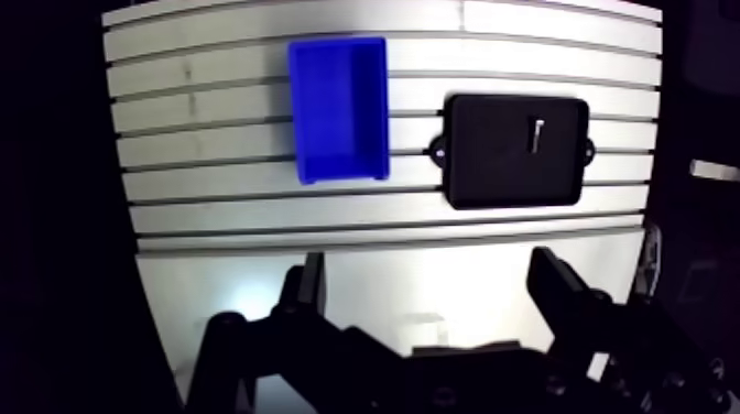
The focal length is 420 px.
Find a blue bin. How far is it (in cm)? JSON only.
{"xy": [339, 108], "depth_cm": 50.5}
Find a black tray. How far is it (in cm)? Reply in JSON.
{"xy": [474, 182], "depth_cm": 54.0}
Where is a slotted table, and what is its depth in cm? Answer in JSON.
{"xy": [220, 209], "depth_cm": 55.1}
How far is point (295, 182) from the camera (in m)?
0.540
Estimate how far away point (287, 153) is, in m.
0.527
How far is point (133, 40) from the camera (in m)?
0.463
